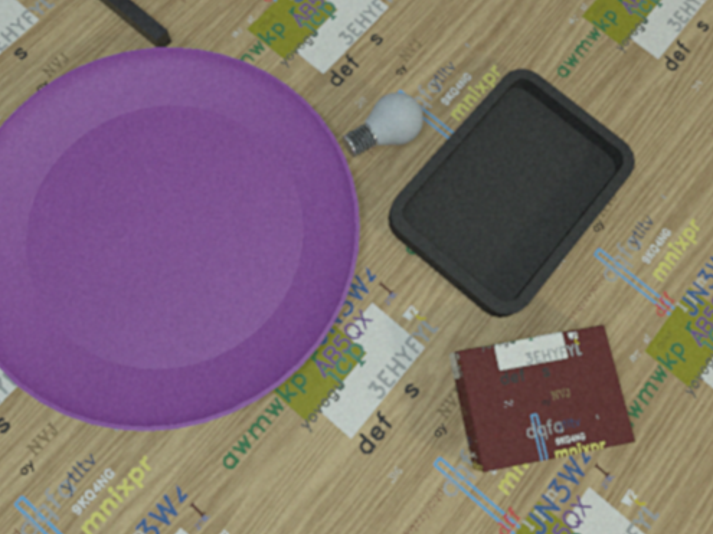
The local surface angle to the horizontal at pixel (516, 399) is 0°.
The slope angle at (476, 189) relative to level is 0°.
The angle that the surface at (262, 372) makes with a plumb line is 66°.
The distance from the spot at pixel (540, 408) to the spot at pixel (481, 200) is 13.4 cm.
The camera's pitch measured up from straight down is 12°.
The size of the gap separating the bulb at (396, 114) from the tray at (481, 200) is 1.6 cm.
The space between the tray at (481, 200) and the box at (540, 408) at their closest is 1.6 cm.
